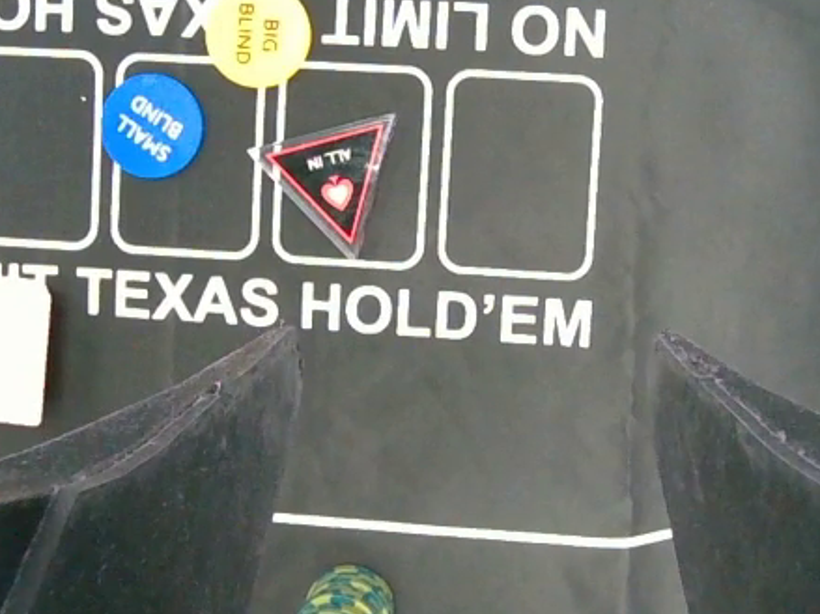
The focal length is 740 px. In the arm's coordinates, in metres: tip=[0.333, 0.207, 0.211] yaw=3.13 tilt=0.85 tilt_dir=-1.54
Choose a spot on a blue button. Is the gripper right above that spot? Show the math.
Blue button: pixel (150, 114)
Where the gripper would land: (494, 285)
Error right in the picture ≈ -0.163 m
Error up in the picture ≈ 0.079 m
Picture right, in the arm's axes = (cos(yaw), sin(yaw)) = (cos(3.13), sin(3.13)) = (-1.000, 0.012)
Picture up, in the arm's axes = (-sin(yaw), cos(yaw)) = (-0.012, -1.000)
Move = error right · picture right + error up · picture up = -0.163 · (-1.000, 0.012) + 0.079 · (-0.012, -1.000) = (0.162, -0.081) m
Target = tip + move = (0.333, 0.207) + (0.162, -0.081) = (0.495, 0.126) m
Distance to move = √(0.162² + (-0.081)²) = 0.181 m
Lined up (within 0.02 m)? 0.181 ≥ 0.02, so no
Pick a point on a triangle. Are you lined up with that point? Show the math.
Triangle: pixel (329, 168)
Where the gripper would land: (494, 285)
Error right in the picture ≈ -0.077 m
Error up in the picture ≈ 0.054 m
Picture right, in the arm's axes = (cos(yaw), sin(yaw)) = (cos(3.13), sin(3.13)) = (-1.000, 0.012)
Picture up, in the arm's axes = (-sin(yaw), cos(yaw)) = (-0.012, -1.000)
Move = error right · picture right + error up · picture up = -0.077 · (-1.000, 0.012) + 0.054 · (-0.012, -1.000) = (0.076, -0.055) m
Target = tip + move = (0.333, 0.207) + (0.076, -0.055) = (0.409, 0.152) m
Distance to move = √(0.076² + (-0.055)²) = 0.094 m
Lined up (within 0.02 m)? 0.094 ≥ 0.02, so no
